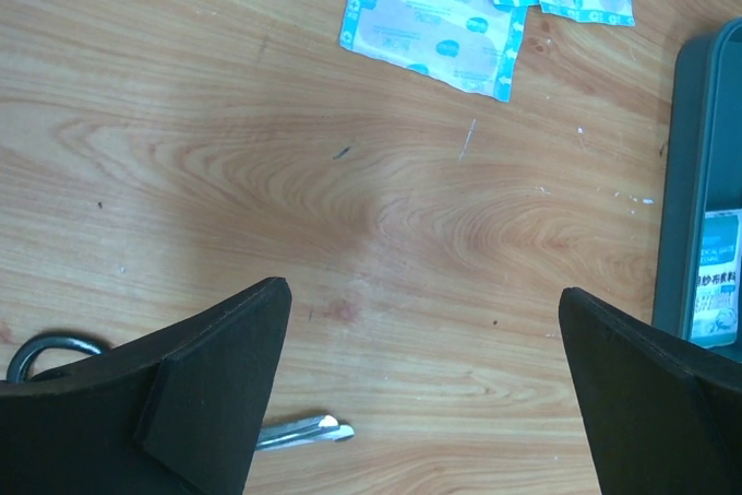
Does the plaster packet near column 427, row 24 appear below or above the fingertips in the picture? above
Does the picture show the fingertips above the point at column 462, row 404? yes
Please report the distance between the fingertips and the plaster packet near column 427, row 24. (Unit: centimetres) around 13.5 cm
